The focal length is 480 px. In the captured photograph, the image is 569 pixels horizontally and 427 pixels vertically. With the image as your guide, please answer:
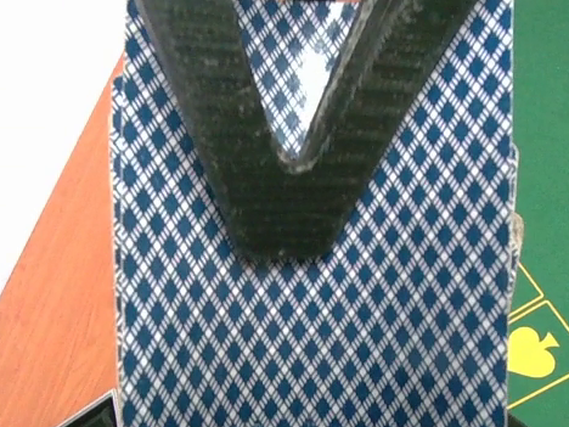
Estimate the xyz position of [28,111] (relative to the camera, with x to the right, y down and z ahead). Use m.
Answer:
(-0.311, -0.124, 0.605)

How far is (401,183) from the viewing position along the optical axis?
64mm

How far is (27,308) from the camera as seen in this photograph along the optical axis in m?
0.559

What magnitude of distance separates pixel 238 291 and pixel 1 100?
2.045ft

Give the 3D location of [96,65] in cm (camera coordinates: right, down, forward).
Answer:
(-24.9, -19.6, 66.0)

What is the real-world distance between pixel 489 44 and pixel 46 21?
65.7cm

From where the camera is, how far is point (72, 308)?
0.516 m

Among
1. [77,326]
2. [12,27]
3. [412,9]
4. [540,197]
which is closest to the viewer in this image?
[412,9]

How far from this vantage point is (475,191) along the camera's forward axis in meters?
0.064

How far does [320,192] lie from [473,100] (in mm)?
25

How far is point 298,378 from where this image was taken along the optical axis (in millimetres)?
64

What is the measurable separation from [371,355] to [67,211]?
59.7cm

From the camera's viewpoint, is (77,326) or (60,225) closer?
(77,326)

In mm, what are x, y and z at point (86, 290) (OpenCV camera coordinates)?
(-209, 82, 513)

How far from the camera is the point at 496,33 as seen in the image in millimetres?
65

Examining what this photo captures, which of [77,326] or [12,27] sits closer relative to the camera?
[77,326]

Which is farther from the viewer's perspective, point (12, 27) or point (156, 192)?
point (12, 27)

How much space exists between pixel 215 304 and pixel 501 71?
50 mm

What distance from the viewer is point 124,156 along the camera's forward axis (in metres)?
0.065

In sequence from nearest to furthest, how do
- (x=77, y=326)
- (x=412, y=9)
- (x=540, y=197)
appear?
1. (x=412, y=9)
2. (x=540, y=197)
3. (x=77, y=326)

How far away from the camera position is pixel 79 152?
0.629 metres

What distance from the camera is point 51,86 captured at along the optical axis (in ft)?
2.036

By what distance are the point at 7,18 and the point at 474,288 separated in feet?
2.145
